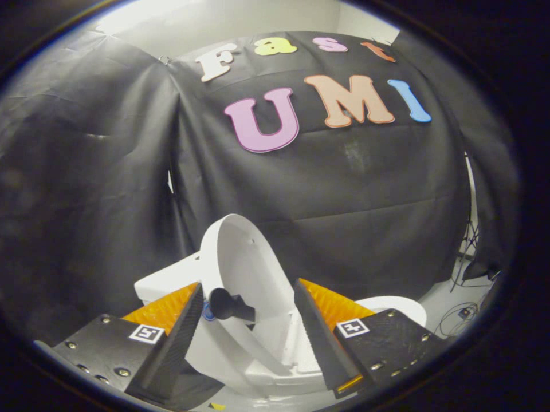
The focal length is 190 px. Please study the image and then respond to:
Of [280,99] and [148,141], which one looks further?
[280,99]

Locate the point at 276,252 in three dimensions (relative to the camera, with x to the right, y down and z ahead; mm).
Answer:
(10, 224, 767)

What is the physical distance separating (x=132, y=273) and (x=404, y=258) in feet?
3.586

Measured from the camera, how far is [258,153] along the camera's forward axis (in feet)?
2.460

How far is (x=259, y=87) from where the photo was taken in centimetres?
69.3

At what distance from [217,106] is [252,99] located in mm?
176

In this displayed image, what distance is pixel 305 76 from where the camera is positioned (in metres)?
0.636

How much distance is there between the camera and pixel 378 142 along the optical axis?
65.5 cm

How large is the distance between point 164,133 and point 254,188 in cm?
49.3

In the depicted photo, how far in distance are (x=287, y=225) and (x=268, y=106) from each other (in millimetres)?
588

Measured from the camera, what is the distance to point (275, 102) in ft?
2.269

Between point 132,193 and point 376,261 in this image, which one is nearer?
point 132,193

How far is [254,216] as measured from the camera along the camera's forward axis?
2.543 feet

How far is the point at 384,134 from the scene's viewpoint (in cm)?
64.6

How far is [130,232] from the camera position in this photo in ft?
1.668

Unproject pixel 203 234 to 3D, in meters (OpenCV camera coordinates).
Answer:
(-0.295, 0.137, 0.726)

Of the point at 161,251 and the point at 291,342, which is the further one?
the point at 161,251

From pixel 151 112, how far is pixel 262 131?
51.6cm

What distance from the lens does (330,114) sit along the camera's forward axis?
66.1 cm

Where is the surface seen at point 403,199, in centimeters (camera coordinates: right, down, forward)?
(53.7, -3.7, 64.9)

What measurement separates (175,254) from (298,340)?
1.967ft
